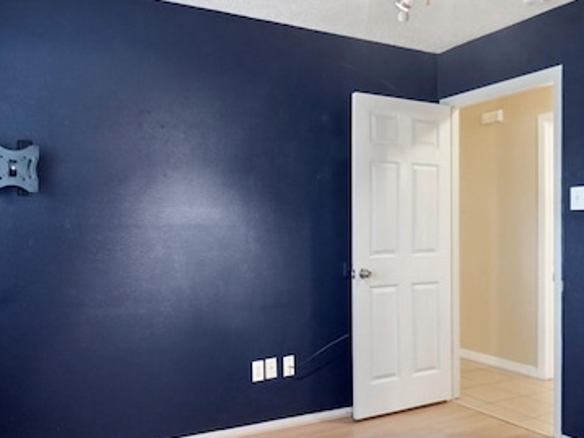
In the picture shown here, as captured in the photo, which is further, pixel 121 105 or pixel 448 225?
pixel 448 225

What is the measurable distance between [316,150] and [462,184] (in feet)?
7.04

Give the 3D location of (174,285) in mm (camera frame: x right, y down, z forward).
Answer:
(-651, 371, 2992)

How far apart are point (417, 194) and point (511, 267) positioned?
1565mm

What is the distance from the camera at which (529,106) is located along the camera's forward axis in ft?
15.0

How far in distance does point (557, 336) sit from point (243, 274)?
6.03ft

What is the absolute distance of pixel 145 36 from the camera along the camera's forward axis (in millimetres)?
2965

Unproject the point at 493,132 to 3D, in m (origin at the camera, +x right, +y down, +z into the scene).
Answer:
(1.77, -0.75, 4.84)

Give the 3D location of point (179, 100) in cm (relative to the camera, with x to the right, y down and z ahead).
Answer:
(-63, -66, 305)

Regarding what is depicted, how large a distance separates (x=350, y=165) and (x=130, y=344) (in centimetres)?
175

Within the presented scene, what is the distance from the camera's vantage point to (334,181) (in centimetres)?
355

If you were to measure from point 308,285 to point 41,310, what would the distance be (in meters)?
1.55

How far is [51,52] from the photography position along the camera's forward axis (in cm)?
272

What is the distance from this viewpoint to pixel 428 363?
12.1ft

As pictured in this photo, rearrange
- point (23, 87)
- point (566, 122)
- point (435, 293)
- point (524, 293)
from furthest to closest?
point (524, 293) > point (435, 293) > point (566, 122) > point (23, 87)

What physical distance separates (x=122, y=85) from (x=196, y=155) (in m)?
0.54

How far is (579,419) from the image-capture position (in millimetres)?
3008

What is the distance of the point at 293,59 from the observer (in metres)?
3.43

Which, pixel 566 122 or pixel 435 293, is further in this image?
pixel 435 293

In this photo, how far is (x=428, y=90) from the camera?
13.1 ft

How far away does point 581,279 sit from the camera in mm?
3024

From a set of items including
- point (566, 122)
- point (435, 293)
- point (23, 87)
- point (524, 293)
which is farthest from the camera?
point (524, 293)
